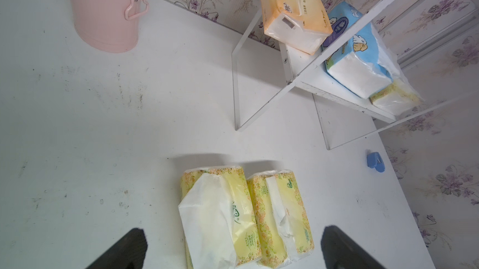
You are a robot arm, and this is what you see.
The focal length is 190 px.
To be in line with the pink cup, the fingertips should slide 0.174 m to the left.
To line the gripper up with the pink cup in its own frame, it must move 0.117 m up.
